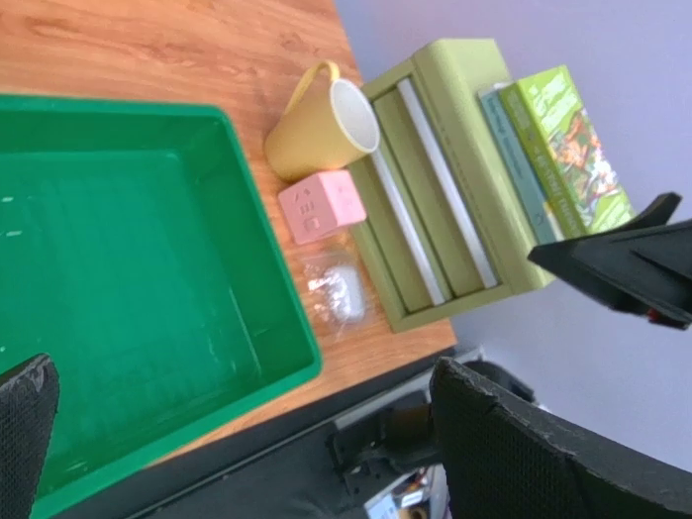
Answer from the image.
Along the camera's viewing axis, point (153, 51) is 60.3 cm out.
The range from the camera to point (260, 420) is 55.1 cm.
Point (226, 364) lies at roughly 53.1 cm from the camera.
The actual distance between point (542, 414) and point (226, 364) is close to 44.7 cm.
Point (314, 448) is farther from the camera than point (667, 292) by 14.1 cm.
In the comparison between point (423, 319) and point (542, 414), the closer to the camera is point (542, 414).
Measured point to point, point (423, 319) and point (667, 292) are 34.2 cm apart.
